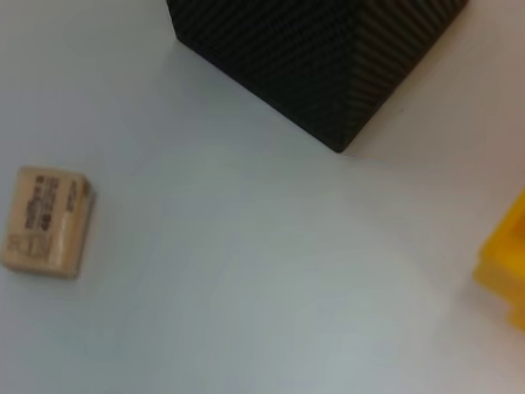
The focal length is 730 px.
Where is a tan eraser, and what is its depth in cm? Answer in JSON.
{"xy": [52, 198], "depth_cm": 22.6}
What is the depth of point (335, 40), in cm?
18.4
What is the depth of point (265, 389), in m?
0.219
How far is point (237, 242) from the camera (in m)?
0.231
